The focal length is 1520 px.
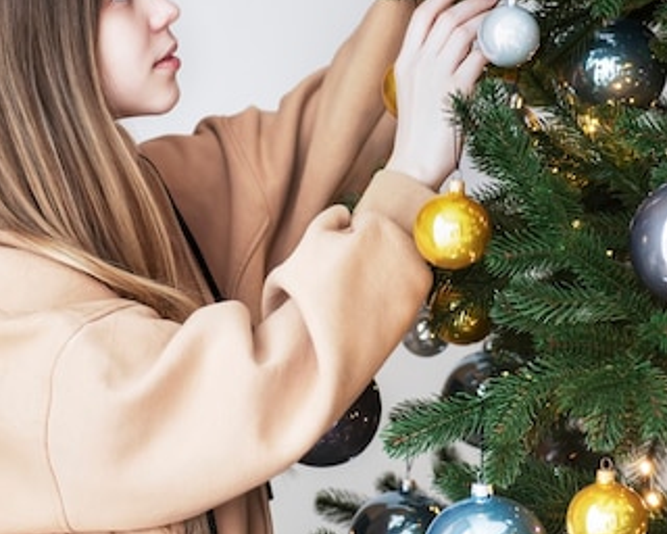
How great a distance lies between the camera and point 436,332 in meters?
1.19

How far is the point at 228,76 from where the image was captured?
2743 millimetres

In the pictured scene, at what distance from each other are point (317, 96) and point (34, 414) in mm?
490

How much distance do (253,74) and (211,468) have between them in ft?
5.58

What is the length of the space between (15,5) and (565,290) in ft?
1.98

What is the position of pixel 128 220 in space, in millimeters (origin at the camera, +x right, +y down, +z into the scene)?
(-177, -40, 1304)

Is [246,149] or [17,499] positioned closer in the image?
[17,499]

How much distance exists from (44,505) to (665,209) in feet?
1.82

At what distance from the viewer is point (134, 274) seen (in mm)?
1266

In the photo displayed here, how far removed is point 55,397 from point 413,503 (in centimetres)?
34

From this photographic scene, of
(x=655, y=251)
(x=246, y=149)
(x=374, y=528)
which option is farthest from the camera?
(x=246, y=149)

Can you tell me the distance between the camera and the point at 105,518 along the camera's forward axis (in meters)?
1.16

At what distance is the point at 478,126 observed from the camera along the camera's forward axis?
1005 mm

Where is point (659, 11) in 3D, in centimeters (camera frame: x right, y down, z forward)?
(22, -17, 101)

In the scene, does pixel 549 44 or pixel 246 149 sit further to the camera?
pixel 246 149

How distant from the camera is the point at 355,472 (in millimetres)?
2746

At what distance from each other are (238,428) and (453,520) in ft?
0.61

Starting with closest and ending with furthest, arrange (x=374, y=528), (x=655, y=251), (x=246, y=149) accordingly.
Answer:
(x=655, y=251)
(x=374, y=528)
(x=246, y=149)

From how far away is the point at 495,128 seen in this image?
98 cm

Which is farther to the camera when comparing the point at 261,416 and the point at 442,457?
the point at 442,457

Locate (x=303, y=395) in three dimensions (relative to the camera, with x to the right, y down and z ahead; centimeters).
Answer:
(-2, 9, 110)

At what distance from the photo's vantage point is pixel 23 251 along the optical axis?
3.97ft

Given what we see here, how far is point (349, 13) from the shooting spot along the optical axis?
8.86 feet
